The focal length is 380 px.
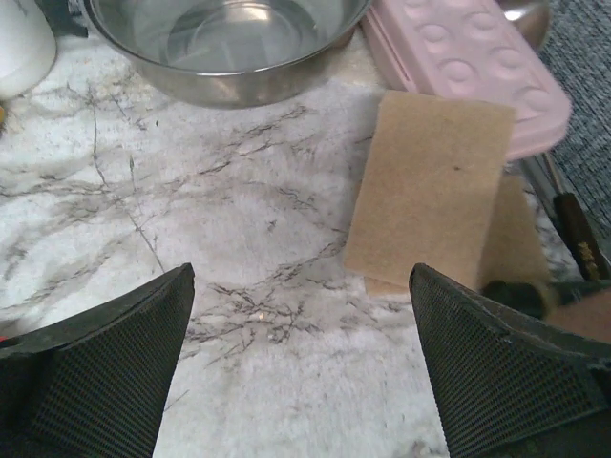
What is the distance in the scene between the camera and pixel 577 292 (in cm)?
26.5

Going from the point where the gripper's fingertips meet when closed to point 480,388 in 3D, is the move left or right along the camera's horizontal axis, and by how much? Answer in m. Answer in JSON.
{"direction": "right", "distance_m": 0.047}

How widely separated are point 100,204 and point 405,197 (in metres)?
0.27

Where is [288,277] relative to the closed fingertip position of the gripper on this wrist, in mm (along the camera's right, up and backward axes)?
(-10, -20, -158)

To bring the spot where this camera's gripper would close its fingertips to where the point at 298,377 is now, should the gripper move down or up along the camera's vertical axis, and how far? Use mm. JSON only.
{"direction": "down", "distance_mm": 90}

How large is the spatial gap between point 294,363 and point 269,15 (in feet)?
1.26

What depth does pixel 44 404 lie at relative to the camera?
0.210 feet

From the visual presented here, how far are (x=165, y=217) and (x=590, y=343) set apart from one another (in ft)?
1.03

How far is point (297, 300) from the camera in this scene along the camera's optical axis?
0.30 meters

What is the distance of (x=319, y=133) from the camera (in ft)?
1.20

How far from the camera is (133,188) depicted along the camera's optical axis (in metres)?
0.34

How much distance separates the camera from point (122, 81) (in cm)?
39.3

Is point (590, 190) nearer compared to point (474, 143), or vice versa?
point (474, 143)

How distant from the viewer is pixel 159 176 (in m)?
0.35

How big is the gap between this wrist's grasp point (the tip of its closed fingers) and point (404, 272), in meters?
0.16

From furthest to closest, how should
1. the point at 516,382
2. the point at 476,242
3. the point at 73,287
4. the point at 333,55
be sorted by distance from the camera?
the point at 333,55 > the point at 73,287 > the point at 476,242 > the point at 516,382

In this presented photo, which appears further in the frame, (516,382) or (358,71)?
(358,71)

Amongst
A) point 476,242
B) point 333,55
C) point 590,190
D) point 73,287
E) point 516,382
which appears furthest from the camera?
point 590,190

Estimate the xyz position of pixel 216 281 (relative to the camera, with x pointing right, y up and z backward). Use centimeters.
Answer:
(-7.4, -4.1, -30.6)

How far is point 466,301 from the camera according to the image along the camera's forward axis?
10.3 centimetres

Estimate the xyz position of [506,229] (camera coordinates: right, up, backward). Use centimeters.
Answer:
(16.6, 0.1, -31.1)

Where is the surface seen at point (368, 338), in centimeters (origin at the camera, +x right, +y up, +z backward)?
(4.6, -8.2, -28.7)

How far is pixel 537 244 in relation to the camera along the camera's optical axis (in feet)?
1.00

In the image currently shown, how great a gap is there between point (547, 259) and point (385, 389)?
177 millimetres

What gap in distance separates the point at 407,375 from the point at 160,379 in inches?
8.25

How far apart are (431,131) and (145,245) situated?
0.25m

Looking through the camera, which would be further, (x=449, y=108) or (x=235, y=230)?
(x=235, y=230)
